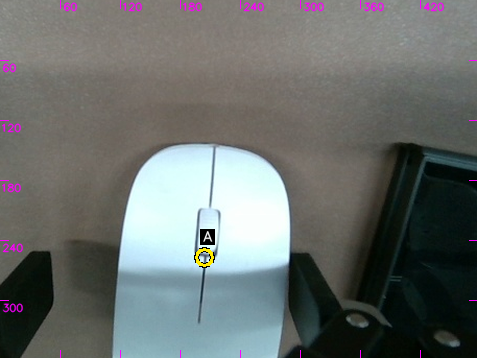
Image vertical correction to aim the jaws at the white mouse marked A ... up
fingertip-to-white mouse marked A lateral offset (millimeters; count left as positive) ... -13
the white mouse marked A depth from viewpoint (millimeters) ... 128
